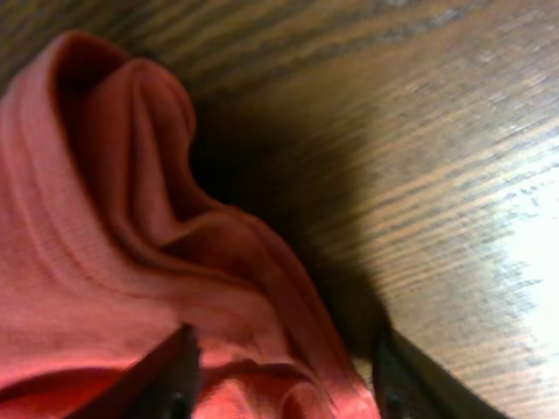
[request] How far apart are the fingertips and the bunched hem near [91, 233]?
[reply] 2.1 in in a straight line.
